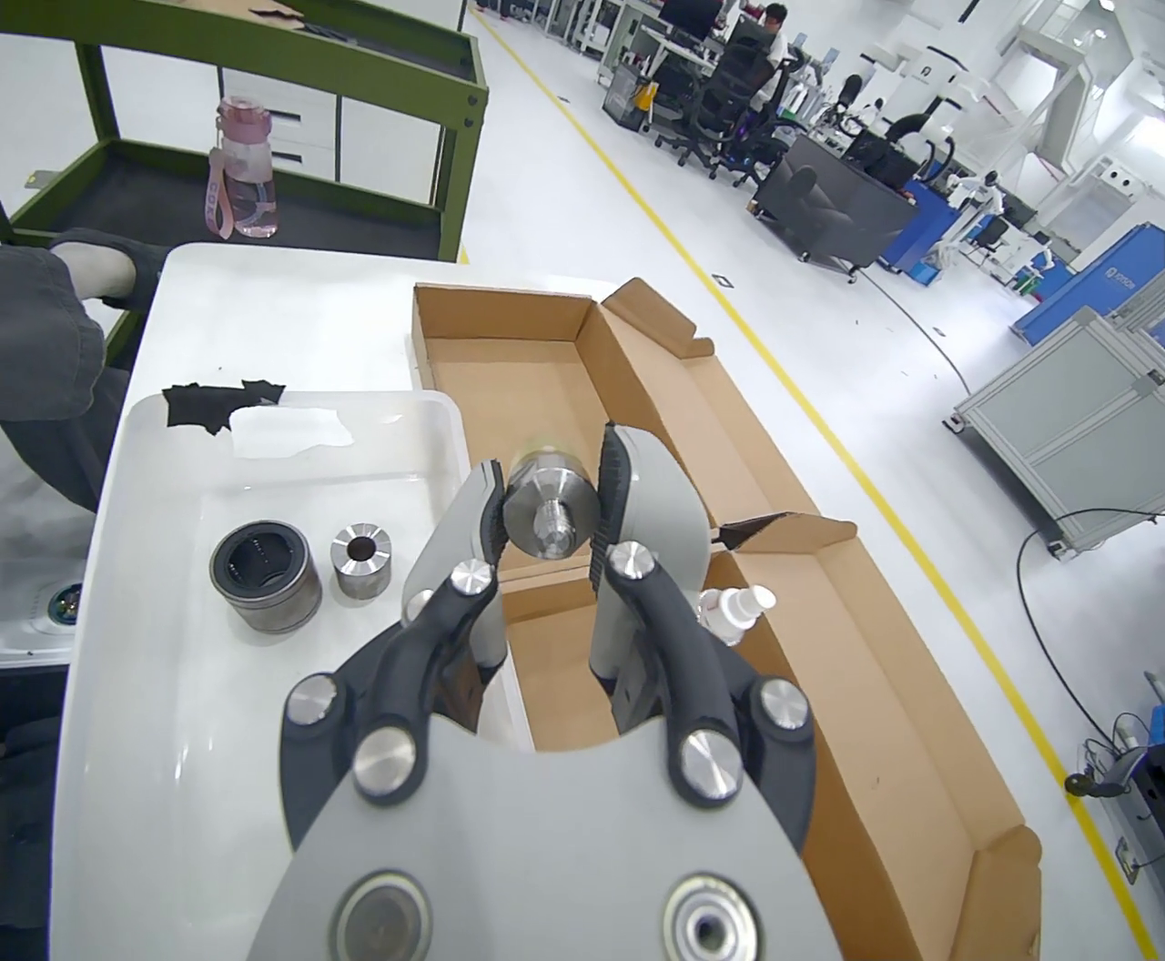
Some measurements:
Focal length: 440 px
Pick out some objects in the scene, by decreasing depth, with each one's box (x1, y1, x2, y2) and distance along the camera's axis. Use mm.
- black office chair: [970, 216, 1009, 262], 5621 mm
- black office chair: [718, 47, 807, 187], 3750 mm
- black office chair: [654, 43, 773, 179], 3497 mm
- black office chair: [818, 74, 863, 136], 3186 mm
- pink water bottle: [206, 96, 278, 239], 730 mm
- cardboard box: [414, 279, 1040, 961], 295 mm
- white plastic bottle: [697, 585, 776, 646], 273 mm
- white plastic tray: [52, 391, 470, 961], 214 mm

